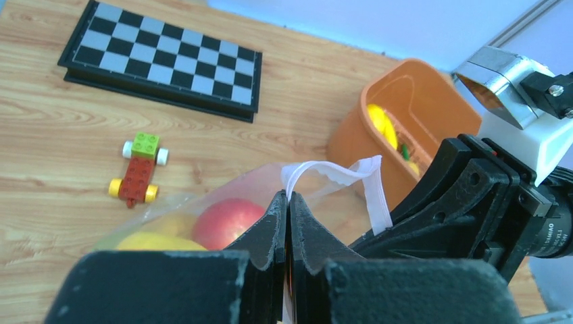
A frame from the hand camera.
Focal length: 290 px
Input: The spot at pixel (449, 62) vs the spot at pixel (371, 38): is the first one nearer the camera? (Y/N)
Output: N
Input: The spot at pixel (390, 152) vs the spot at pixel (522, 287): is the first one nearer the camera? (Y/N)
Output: Y
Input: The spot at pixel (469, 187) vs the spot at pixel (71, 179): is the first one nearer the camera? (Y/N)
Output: Y
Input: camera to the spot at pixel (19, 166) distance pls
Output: 39.4 cm
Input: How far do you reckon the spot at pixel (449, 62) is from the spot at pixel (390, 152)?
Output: 70.0 cm
